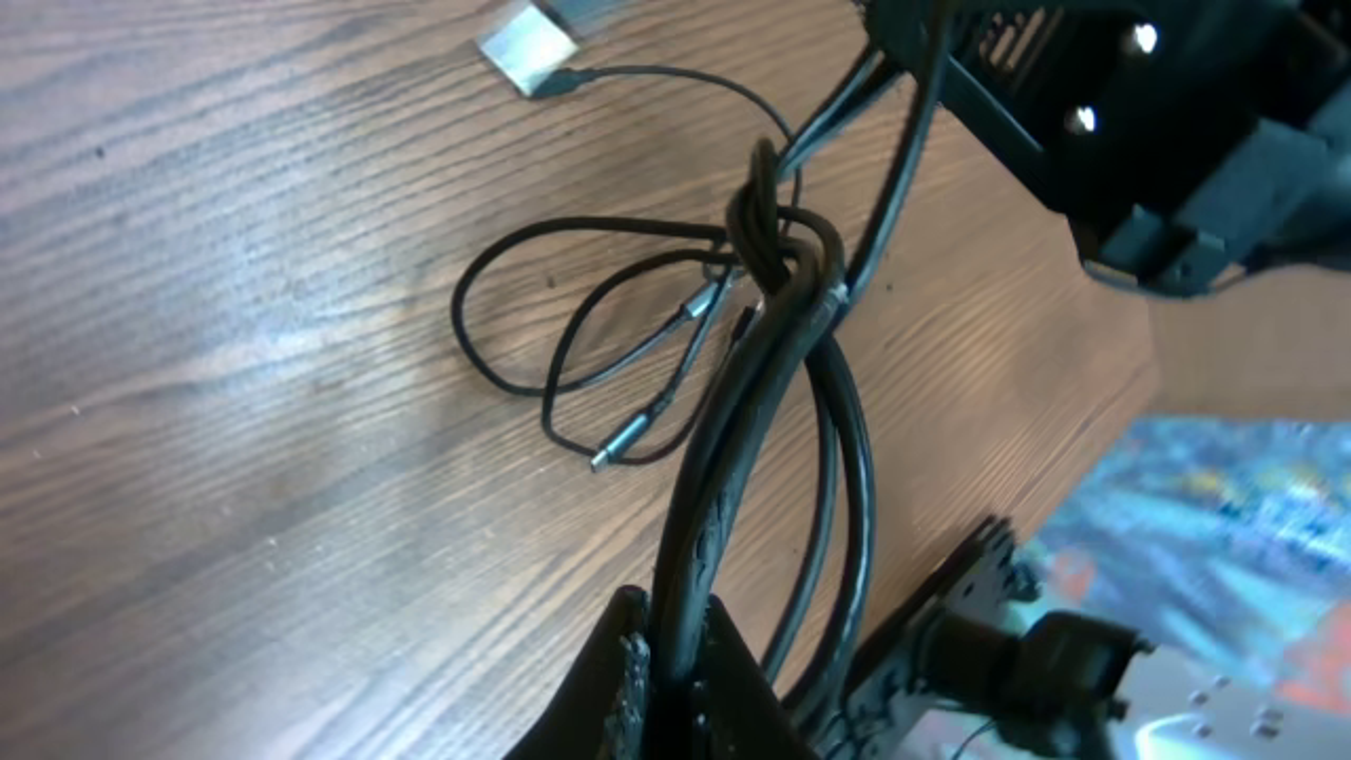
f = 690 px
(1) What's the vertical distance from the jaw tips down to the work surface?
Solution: I'd estimate 0.267 m.
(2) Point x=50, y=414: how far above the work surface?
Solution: Its height is 0.000 m.
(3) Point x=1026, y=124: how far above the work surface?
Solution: Its height is 0.249 m.
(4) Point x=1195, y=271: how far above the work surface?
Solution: It's 0.282 m up.
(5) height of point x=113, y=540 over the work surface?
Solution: It's 0.000 m up.
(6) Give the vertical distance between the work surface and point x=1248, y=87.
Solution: Its height is 0.292 m.
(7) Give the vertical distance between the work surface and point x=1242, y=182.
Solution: Its height is 0.293 m.
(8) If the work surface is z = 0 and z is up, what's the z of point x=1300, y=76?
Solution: Its height is 0.302 m.
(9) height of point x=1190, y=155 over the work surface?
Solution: Its height is 0.281 m.
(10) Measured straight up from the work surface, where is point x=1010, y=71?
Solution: It's 0.249 m up.
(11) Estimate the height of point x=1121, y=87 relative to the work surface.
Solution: Its height is 0.271 m.
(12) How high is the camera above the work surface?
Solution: The camera is at 0.345 m.
